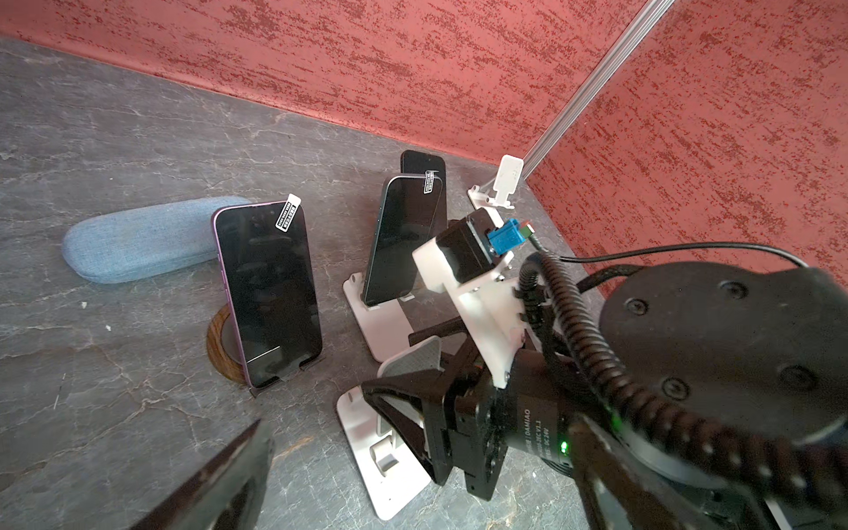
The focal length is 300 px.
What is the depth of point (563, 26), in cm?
64.1
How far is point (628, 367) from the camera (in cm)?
10.1
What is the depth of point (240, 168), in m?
0.426
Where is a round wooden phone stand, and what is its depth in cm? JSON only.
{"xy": [220, 339], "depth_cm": 28.5}
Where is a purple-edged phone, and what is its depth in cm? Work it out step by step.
Position in the image: (266, 294)
Endpoints: (254, 204), (286, 374)
Span in pixels = sqrt((286 - 254)**2 + (374 - 204)**2) = 173 px
Physical span ~ 14.4 cm
Depth = focal length * physical span / span in pixels = 300 * 14.4 / 173 = 25.0 cm
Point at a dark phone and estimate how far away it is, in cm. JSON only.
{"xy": [403, 239], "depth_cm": 32.1}
